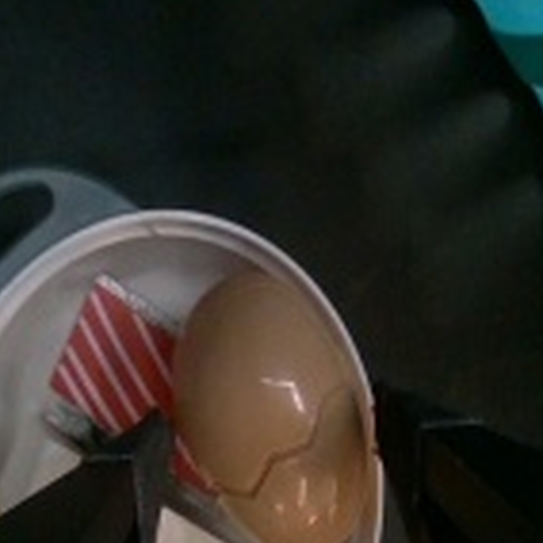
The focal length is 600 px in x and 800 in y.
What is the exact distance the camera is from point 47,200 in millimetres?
184

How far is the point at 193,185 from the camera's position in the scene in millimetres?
195

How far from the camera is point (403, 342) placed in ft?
0.704

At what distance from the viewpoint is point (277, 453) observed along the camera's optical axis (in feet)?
0.458

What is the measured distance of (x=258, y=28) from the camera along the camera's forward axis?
199mm

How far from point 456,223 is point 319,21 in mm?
72

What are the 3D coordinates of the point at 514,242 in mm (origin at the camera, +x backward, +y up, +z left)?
(-225, 8, -90)

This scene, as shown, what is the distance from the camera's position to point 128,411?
0.550ft

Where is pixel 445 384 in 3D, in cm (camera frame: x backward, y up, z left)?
(-21.9, -3.1, -6.4)

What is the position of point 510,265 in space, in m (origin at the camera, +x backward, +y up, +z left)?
(-0.224, 0.001, -0.089)

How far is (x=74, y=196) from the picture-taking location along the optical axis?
7.30 inches

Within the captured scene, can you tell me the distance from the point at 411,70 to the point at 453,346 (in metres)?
0.075

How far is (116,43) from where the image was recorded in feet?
0.619

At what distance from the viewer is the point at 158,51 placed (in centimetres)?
19.2

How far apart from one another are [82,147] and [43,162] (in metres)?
0.012
